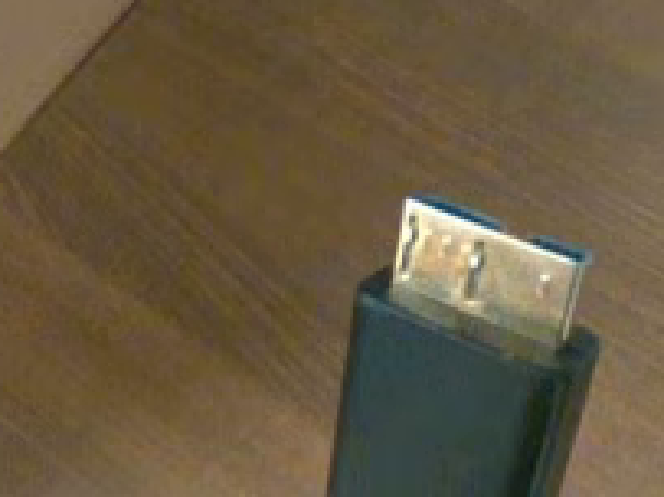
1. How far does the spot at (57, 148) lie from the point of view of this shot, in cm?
67.0
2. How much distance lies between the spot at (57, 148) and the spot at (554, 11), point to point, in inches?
12.4
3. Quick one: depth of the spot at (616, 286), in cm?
56.9
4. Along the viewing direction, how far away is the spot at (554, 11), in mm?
650
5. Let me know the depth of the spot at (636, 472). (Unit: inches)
20.7
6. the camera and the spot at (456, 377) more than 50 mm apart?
yep
